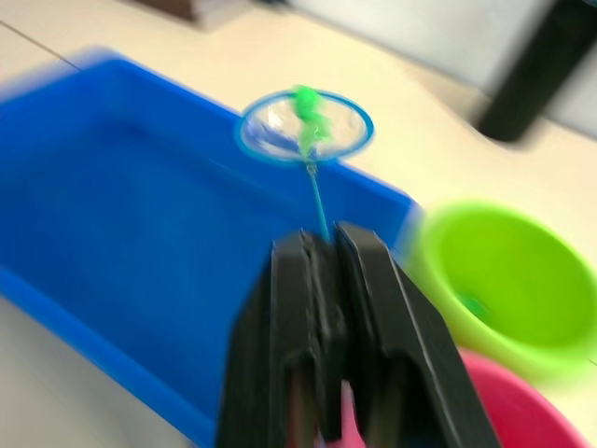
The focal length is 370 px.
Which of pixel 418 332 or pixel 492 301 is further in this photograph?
pixel 492 301

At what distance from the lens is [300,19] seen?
2.087 ft

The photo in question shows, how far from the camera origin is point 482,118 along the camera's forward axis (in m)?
0.47

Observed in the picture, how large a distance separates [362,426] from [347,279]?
26mm

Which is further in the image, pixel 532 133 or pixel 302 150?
pixel 532 133

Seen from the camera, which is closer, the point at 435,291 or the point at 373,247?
the point at 373,247

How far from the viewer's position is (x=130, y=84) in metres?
0.33

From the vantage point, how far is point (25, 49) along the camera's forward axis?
42.0cm

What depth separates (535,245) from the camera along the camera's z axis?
0.801 feet

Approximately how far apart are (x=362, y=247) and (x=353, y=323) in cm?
1.5

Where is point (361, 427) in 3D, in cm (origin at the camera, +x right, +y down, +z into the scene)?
(1.1, 3.7, 6.6)

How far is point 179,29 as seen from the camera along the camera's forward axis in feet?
1.72

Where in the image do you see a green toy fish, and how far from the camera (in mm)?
(308, 111), 190 mm

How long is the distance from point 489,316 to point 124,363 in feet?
0.79

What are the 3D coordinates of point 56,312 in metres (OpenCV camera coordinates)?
(-0.112, 0.042, 0.166)

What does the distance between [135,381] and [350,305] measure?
124 mm

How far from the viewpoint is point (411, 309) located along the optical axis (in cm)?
6.3

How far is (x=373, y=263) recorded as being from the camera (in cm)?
6.9
